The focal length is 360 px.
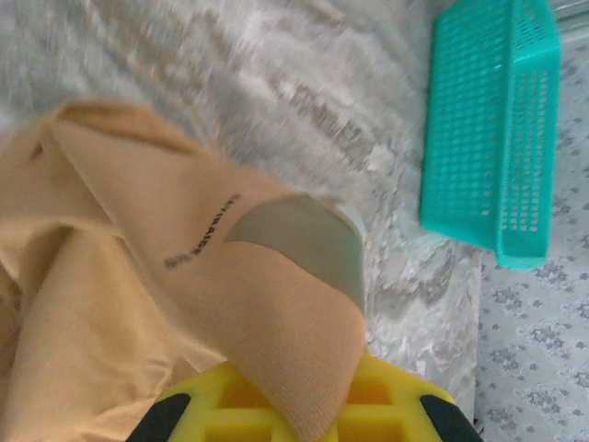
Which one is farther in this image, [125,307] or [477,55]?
[477,55]

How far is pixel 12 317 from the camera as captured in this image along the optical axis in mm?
156

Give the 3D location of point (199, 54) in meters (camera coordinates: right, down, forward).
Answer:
(-0.064, -0.107, 0.231)

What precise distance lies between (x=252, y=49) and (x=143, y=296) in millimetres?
187

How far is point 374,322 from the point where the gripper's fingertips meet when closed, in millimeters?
322

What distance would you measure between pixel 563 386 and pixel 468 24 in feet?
1.986

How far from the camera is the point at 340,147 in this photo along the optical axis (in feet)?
1.114

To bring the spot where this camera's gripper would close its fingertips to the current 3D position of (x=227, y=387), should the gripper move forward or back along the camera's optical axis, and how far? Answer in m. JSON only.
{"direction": "back", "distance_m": 0.025}

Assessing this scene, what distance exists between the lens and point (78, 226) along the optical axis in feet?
0.514

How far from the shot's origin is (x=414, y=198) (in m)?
0.450

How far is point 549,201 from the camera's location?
540mm

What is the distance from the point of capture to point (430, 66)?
18.28 inches

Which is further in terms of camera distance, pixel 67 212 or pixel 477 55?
pixel 477 55

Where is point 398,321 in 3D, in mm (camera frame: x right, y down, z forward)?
(120, 121, 435)

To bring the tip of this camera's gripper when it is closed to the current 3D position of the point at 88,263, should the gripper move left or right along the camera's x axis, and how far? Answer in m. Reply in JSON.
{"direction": "left", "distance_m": 0.097}

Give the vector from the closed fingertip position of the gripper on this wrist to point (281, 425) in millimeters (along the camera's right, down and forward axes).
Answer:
(-4, -3, -37)

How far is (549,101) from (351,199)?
0.418 m

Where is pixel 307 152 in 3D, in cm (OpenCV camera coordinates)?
(0.8, -5.9, 30.8)

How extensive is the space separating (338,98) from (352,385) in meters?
0.303

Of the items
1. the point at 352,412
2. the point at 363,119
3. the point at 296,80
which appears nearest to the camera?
the point at 352,412

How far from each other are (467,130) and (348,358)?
0.405m

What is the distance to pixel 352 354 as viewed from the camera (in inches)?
2.83

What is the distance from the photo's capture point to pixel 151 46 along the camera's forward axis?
20.8 centimetres

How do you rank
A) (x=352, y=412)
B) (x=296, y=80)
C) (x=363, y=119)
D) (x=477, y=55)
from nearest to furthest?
(x=352, y=412) → (x=296, y=80) → (x=363, y=119) → (x=477, y=55)

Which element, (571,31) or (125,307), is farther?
(571,31)

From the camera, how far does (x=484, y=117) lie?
0.391 m

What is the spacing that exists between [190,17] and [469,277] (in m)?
0.567
